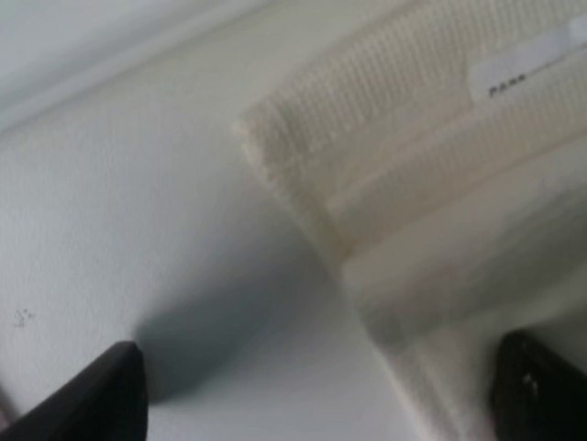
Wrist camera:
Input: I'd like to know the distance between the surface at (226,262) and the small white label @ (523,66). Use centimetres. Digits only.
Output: 6.9
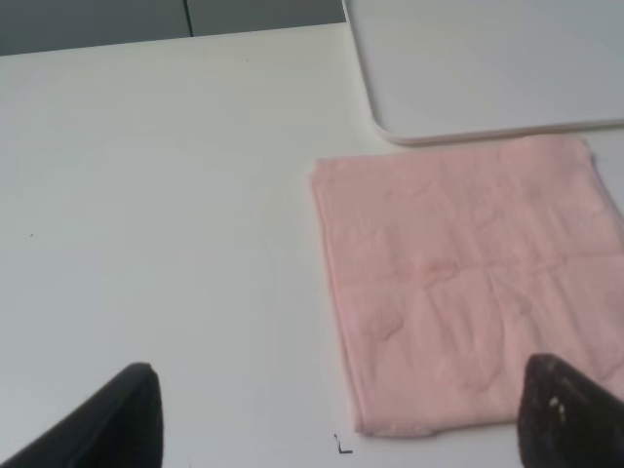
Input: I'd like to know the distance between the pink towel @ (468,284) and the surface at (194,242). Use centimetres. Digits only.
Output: 21.4
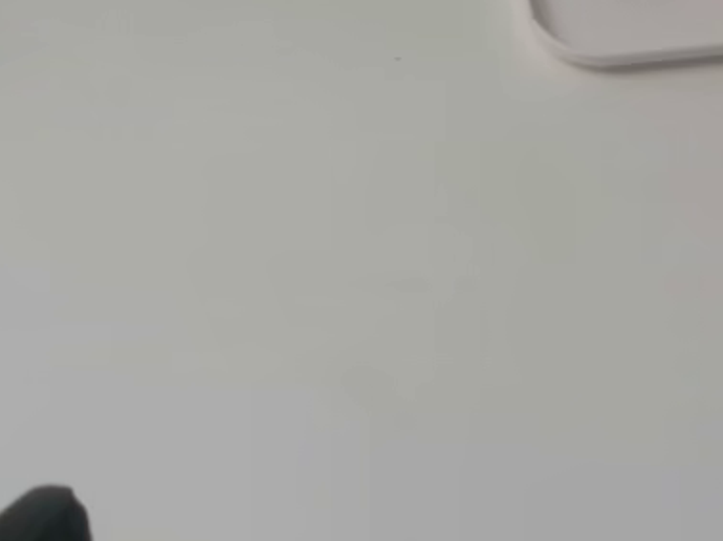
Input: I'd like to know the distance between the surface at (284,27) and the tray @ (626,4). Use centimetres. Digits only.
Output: 16.6
